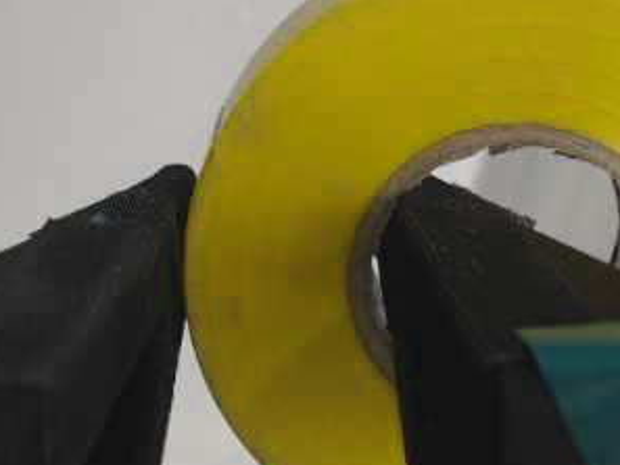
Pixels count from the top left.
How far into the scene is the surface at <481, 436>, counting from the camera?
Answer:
98 millimeters
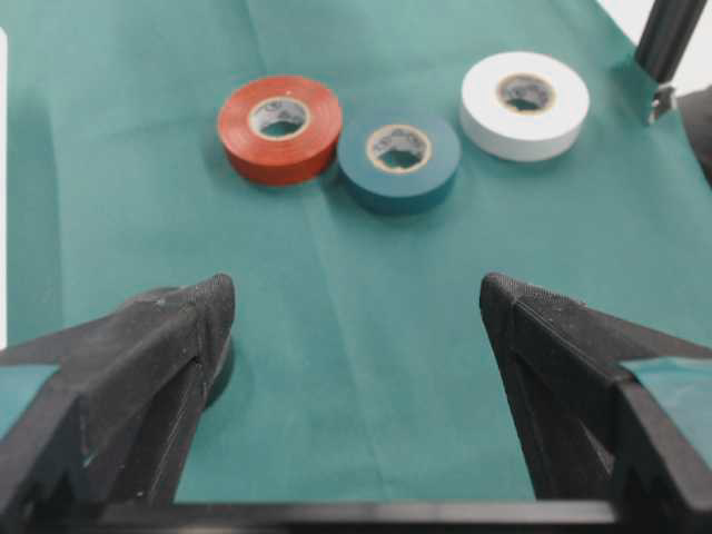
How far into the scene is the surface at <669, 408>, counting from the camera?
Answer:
90 millimeters
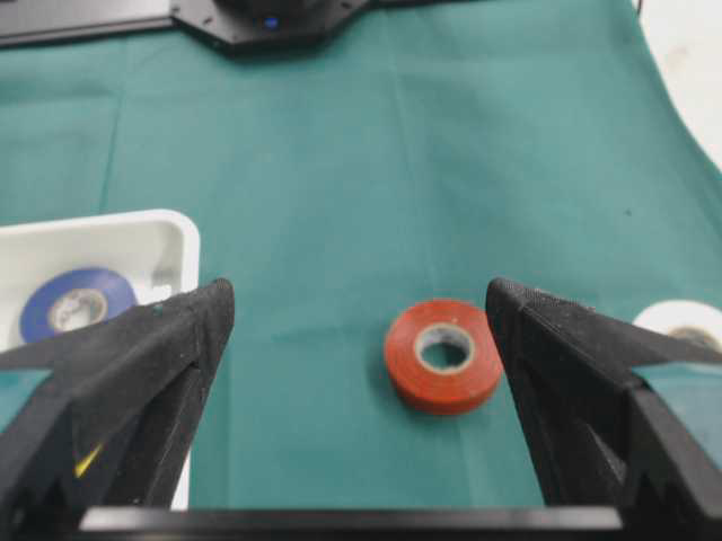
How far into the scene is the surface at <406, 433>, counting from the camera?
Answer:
433 millimeters
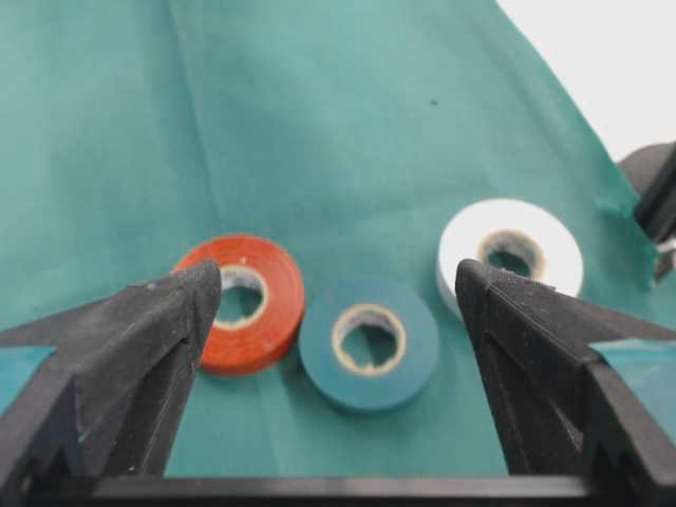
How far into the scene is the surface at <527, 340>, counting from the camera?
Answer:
119 millimeters
